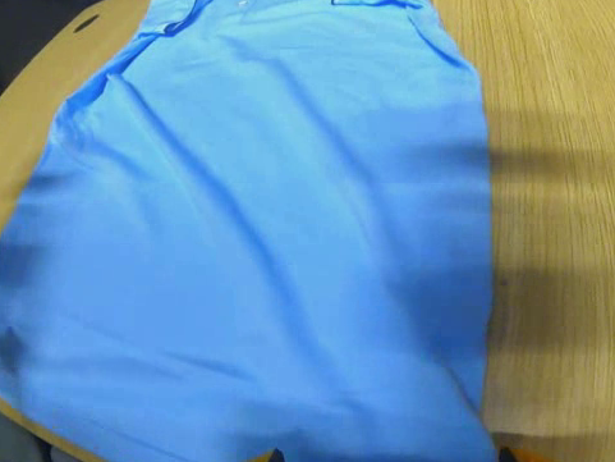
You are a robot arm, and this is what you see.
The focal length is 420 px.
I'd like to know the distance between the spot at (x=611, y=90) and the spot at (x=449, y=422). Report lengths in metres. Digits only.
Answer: 0.223
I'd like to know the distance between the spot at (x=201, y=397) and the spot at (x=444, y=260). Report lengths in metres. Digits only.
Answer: 0.130
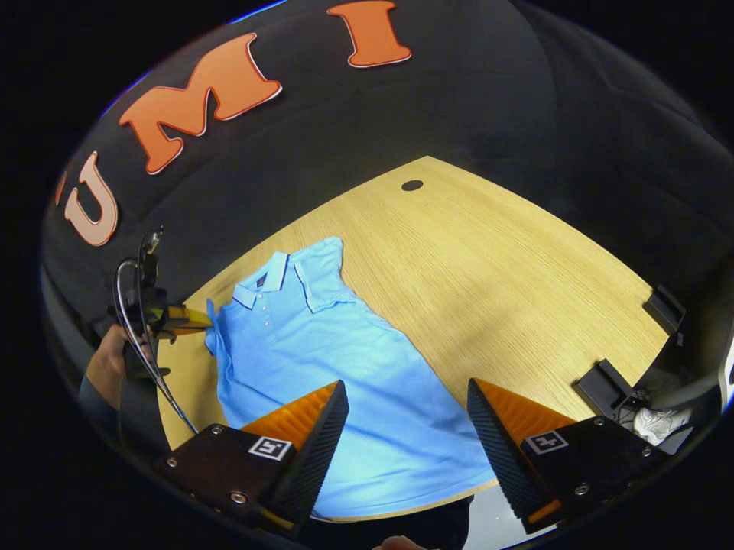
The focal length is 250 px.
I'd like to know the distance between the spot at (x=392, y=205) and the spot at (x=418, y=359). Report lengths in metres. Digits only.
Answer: 0.372
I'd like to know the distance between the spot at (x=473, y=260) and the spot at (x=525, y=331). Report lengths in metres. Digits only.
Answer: 0.144
